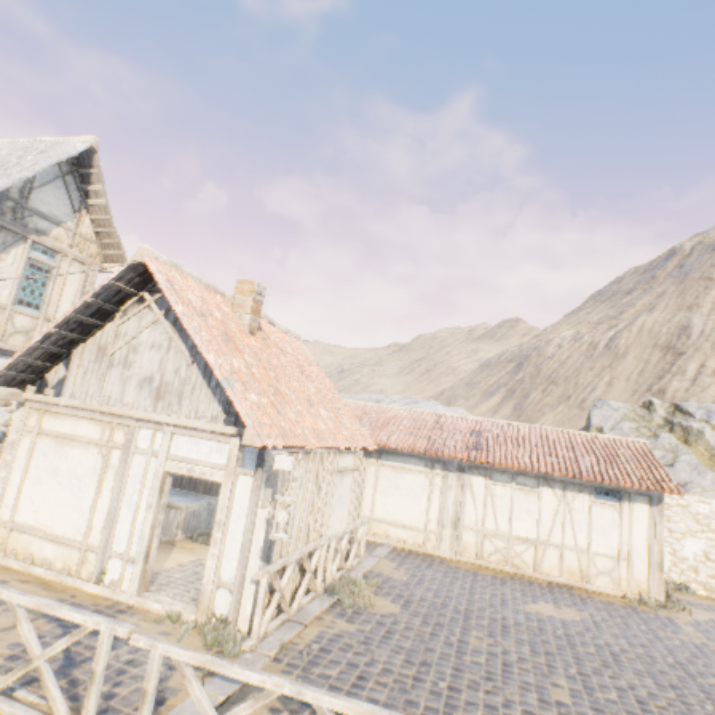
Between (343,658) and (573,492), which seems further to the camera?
(573,492)

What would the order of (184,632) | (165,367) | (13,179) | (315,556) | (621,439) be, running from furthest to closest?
1. (621,439)
2. (13,179)
3. (315,556)
4. (165,367)
5. (184,632)

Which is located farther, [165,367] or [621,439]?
[621,439]

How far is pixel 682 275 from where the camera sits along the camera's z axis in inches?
2780

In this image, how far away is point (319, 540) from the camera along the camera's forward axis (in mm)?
10482

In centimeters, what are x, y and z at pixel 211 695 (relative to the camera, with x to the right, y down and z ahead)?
(-178, 403, 655)

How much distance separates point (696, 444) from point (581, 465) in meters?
11.1

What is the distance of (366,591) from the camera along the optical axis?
10.9 meters

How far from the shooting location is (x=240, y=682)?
22.8 feet

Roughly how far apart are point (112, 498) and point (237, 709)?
5705mm

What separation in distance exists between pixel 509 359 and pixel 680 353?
1167 inches

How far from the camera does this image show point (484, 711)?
7.47m

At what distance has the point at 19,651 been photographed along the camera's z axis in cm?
686

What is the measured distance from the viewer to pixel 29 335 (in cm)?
1318

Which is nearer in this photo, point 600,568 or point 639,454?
point 600,568

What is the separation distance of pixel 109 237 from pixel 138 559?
9855 mm

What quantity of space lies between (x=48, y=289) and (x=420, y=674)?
12587 millimetres

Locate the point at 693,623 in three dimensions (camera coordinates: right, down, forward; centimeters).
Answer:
(841, 658, 1377)

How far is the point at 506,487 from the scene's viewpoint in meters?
16.4

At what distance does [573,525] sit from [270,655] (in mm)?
10991

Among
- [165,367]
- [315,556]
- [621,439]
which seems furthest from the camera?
[621,439]

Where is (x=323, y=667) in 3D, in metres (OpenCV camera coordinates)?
(-0.52, 4.46, 7.89)

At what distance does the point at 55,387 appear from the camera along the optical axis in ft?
33.1
